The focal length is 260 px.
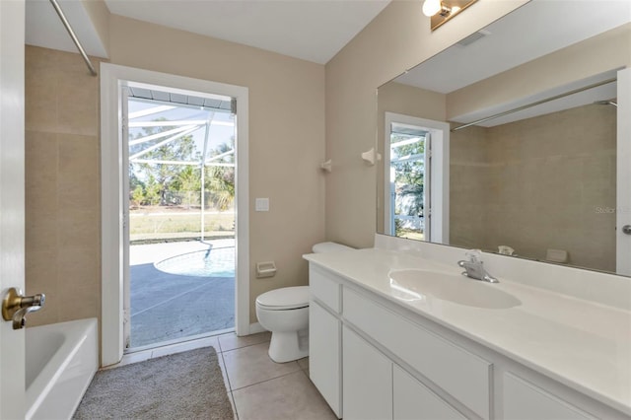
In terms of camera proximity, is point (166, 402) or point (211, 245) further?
point (211, 245)

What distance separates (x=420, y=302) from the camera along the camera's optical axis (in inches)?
34.0

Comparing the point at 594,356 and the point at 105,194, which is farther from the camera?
the point at 105,194

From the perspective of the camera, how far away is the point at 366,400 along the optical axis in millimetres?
1100

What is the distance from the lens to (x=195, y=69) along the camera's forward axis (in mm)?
2086

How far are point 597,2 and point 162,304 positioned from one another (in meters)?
3.93

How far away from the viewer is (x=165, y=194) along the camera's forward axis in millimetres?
4617

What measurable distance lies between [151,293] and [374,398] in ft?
10.9

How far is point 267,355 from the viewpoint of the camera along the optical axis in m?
1.98

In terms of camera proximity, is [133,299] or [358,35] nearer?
[358,35]

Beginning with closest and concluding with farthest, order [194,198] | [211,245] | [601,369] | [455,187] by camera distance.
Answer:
1. [601,369]
2. [455,187]
3. [194,198]
4. [211,245]

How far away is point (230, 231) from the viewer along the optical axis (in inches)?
242

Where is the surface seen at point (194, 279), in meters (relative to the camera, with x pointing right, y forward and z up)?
(-1.87, 4.04, -1.08)

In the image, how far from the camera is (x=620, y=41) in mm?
837

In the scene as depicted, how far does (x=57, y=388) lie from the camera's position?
49.4 inches

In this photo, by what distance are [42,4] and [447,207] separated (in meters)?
2.35

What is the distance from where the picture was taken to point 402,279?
48.9 inches

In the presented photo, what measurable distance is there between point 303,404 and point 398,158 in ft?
5.30

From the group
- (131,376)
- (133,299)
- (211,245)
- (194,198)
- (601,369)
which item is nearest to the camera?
(601,369)

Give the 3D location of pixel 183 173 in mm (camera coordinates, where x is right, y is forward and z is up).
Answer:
(-2434, 4828, 684)

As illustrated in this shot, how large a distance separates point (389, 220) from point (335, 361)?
0.95 m

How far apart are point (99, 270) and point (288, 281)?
56.2 inches

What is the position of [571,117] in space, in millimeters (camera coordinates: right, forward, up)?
(932, 951, 336)
